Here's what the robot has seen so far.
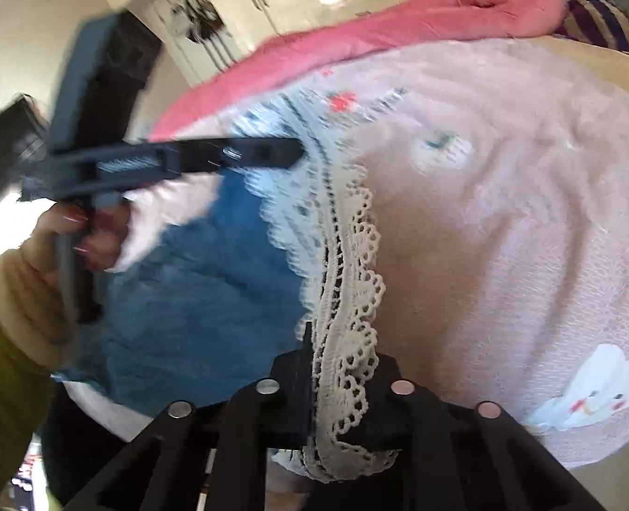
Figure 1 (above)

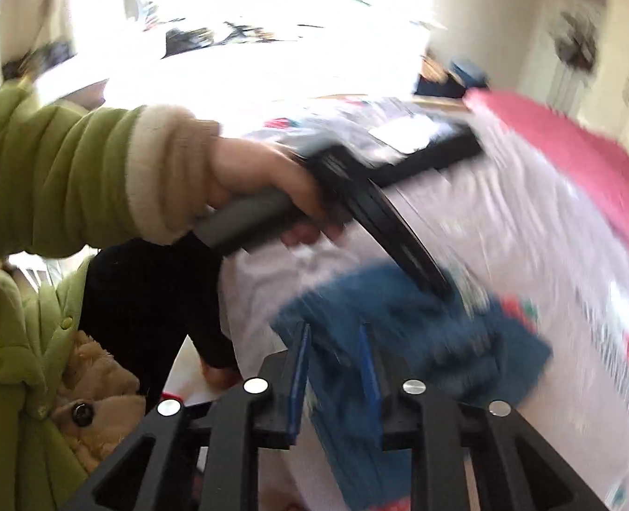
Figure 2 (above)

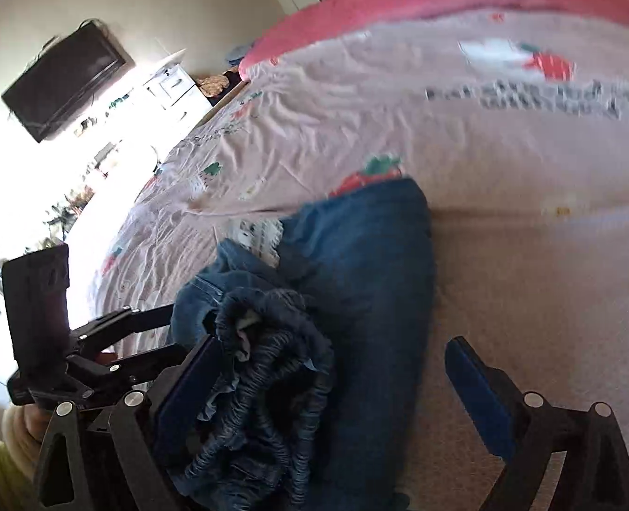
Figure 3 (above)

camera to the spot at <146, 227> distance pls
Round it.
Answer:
~48 cm.
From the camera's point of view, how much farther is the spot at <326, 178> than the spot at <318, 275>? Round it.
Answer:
~11 cm.
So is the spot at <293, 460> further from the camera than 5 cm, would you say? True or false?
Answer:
True.
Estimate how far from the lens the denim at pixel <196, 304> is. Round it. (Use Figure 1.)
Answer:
~22 cm.
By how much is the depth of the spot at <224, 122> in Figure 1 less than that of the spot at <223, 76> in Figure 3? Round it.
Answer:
90 cm.
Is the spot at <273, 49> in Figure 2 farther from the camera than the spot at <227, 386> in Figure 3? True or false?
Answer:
True.
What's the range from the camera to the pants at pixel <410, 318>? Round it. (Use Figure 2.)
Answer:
~22 cm.
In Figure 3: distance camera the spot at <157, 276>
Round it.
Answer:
~33 cm.
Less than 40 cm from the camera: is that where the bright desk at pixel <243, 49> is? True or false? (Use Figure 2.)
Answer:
False.
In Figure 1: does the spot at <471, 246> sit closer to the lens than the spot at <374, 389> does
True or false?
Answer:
False.
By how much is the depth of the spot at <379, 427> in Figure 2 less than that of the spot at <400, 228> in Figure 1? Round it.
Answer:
11 cm.
